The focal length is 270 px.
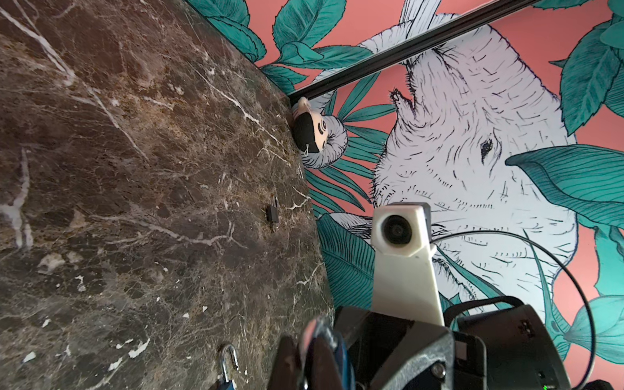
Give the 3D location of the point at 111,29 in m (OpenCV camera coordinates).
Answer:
(-0.226, -0.173, 0.300)

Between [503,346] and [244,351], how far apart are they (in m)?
0.306

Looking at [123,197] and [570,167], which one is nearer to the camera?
[123,197]

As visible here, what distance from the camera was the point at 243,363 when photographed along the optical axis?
1.192 ft

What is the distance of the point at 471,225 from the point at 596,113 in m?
0.352

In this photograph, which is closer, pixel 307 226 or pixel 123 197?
pixel 123 197

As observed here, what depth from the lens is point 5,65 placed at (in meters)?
0.204

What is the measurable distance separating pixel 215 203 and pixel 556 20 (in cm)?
88.8

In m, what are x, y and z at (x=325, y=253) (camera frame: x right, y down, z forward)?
(0.038, 0.171, 0.839)

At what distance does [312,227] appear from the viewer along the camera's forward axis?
2.409 ft

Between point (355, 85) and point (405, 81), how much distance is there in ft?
0.477

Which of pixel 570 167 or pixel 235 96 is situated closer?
pixel 235 96

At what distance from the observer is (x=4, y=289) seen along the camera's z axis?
175 mm

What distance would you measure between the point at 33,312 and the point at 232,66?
479 mm

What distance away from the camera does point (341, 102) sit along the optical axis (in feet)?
2.792

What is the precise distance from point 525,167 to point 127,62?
82.6 cm

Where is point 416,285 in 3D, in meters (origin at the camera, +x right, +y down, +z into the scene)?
(0.071, 0.058, 0.186)

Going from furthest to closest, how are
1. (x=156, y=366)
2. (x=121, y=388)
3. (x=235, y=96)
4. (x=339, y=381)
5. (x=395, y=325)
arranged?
(x=235, y=96) → (x=156, y=366) → (x=121, y=388) → (x=395, y=325) → (x=339, y=381)

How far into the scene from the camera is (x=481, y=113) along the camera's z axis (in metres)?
0.713

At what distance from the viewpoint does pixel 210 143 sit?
1.364 feet

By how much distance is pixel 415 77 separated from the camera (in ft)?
2.550

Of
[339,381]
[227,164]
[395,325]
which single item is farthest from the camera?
[227,164]

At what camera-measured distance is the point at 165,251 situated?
29.4cm
